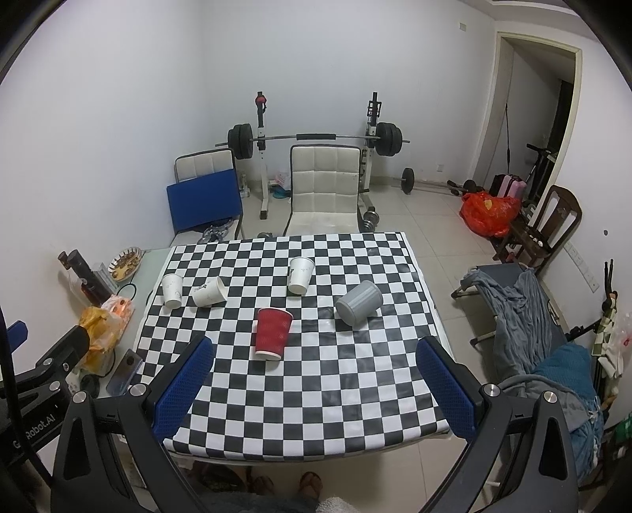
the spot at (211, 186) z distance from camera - 136 centimeters
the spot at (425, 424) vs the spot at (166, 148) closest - The spot at (425, 424)
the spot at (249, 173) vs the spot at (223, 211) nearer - The spot at (223, 211)
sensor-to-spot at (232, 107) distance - 188 centimeters
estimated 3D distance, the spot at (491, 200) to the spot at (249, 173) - 262 centimeters
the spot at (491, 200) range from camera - 195 centimeters
